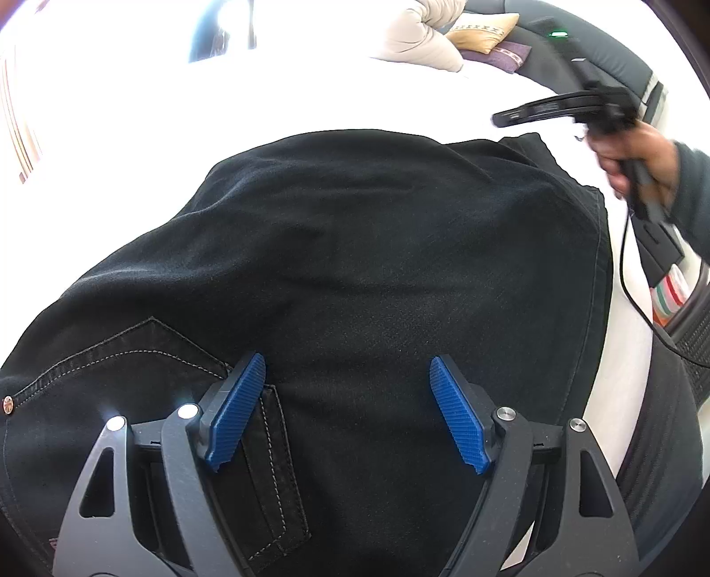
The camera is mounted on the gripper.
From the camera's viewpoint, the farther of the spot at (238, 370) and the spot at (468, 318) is the spot at (468, 318).
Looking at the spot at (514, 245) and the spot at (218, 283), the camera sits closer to the spot at (218, 283).
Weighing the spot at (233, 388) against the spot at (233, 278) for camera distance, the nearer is the spot at (233, 388).
